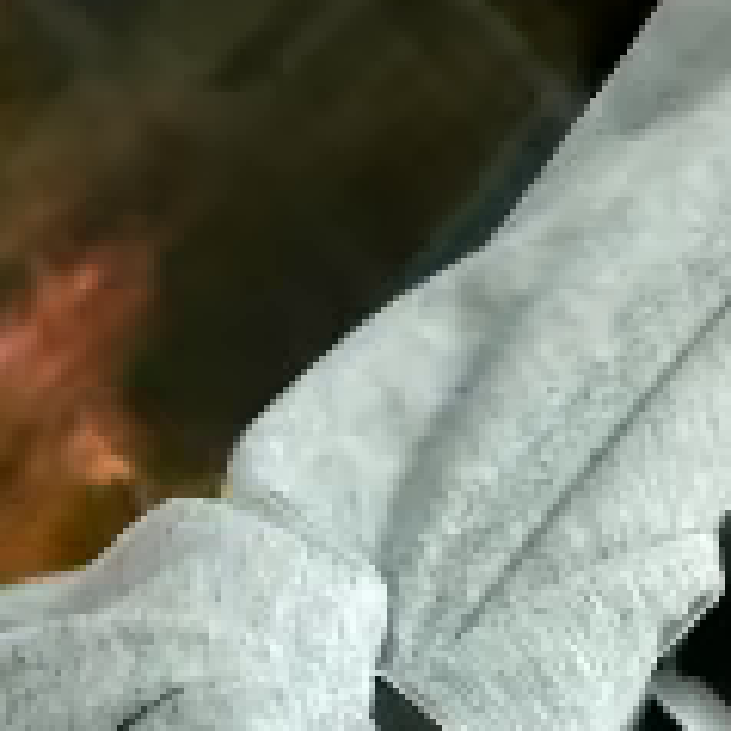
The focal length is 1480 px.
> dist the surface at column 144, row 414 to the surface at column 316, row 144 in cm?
15 cm.
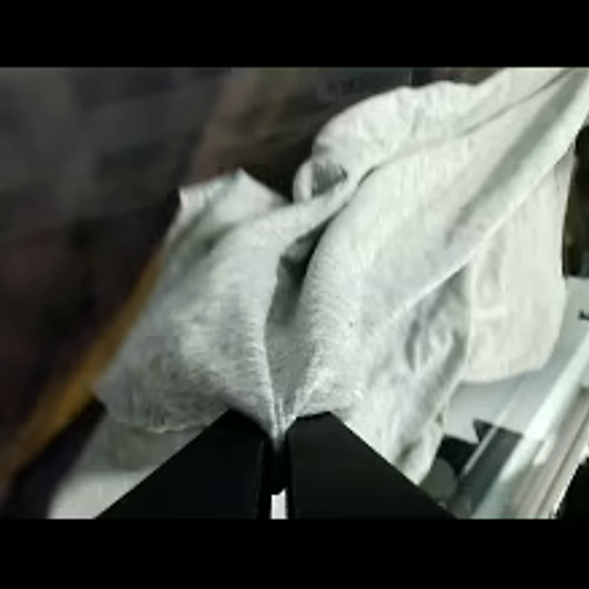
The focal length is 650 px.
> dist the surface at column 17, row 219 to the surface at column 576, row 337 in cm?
70 cm.
